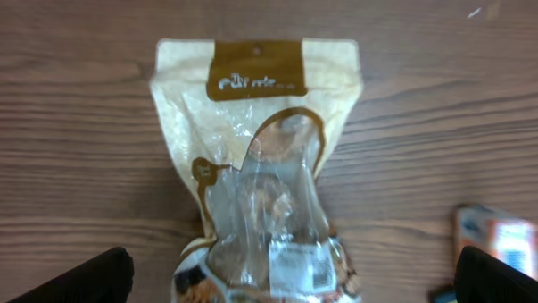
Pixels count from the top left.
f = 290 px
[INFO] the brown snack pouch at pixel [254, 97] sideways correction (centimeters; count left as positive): 2
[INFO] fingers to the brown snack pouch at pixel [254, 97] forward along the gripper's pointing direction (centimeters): 15
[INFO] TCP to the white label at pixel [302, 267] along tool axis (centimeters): 8
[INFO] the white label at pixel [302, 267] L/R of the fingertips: right
